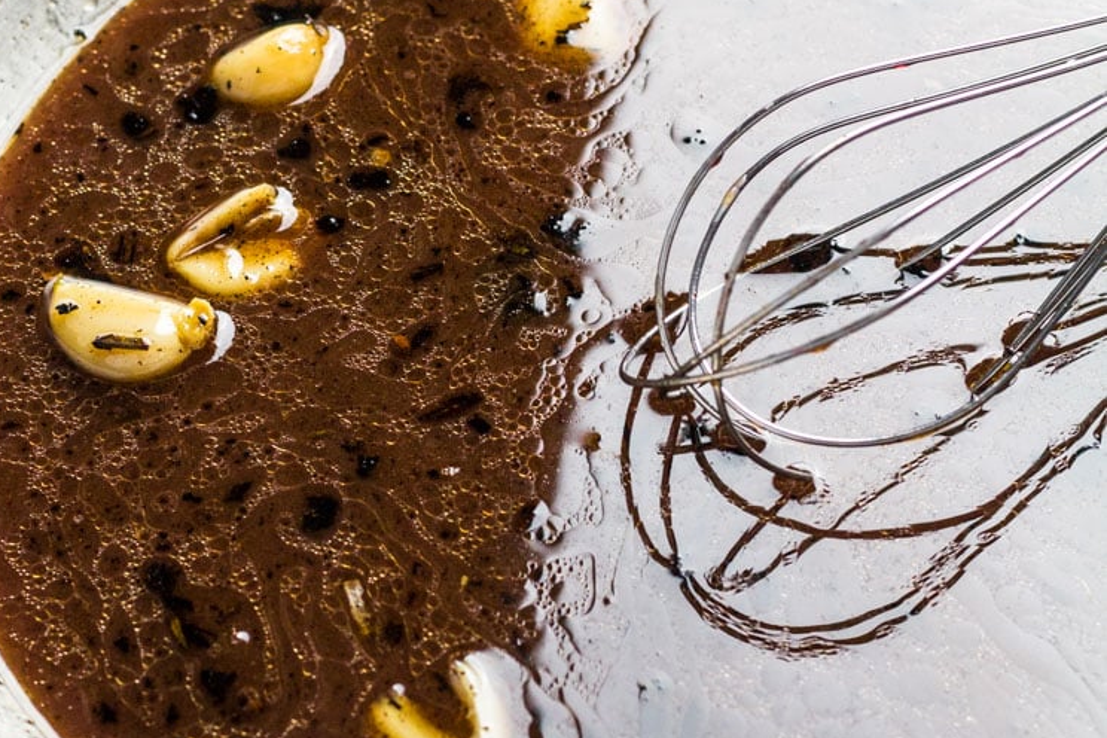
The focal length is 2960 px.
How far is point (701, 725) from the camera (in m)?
0.43
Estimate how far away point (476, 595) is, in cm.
44.4
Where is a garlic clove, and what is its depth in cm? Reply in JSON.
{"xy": [128, 329], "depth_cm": 46.4}
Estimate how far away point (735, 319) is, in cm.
46.8
